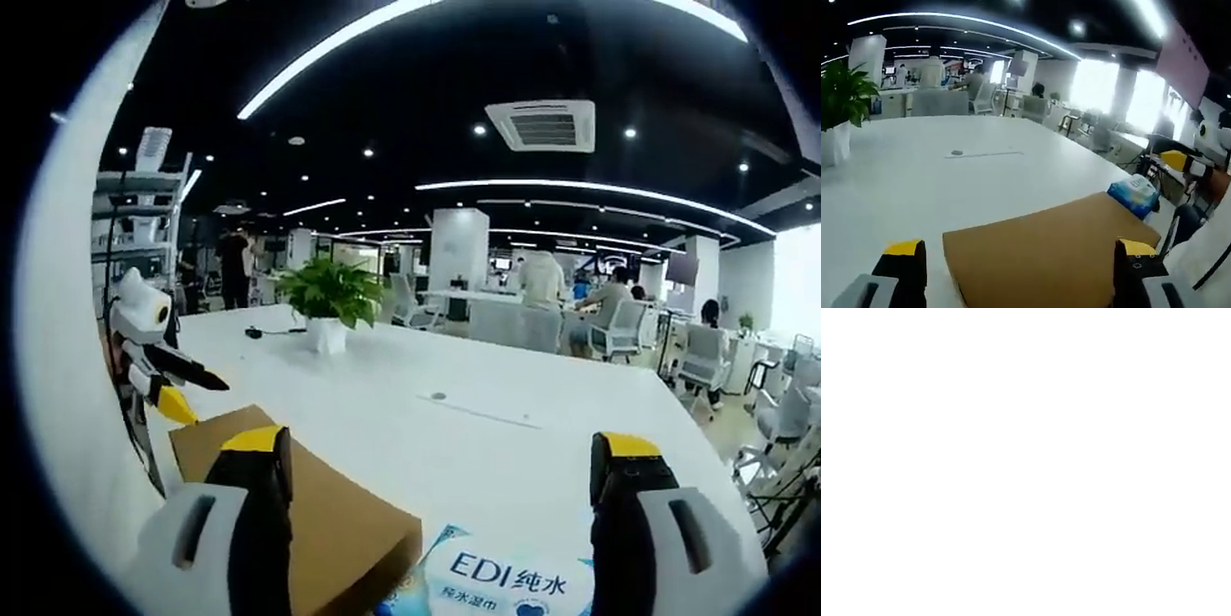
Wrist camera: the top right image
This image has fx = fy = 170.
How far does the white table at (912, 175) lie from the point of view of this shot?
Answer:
14.7 inches.
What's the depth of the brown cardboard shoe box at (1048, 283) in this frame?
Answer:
4.9 inches.
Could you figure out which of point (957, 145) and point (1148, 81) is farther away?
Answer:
Point (1148, 81).
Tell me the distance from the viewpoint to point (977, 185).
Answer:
15.9 inches.
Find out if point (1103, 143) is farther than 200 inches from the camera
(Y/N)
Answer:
N.
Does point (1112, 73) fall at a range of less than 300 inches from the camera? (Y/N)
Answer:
Y.
